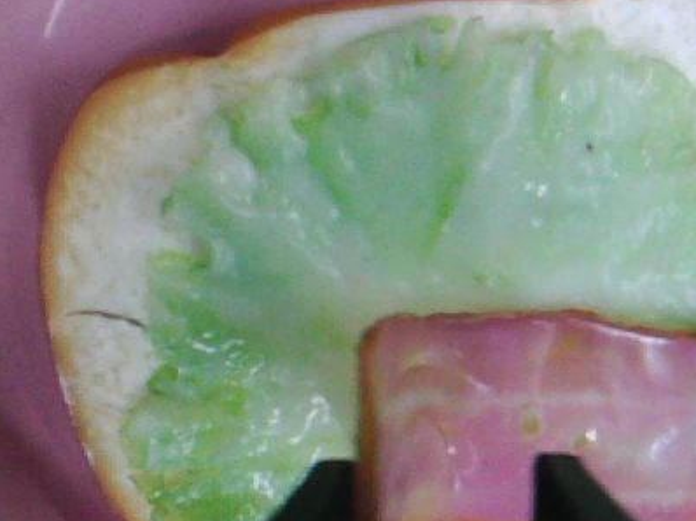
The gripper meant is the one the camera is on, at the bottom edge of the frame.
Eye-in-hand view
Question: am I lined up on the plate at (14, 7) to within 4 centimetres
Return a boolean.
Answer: False

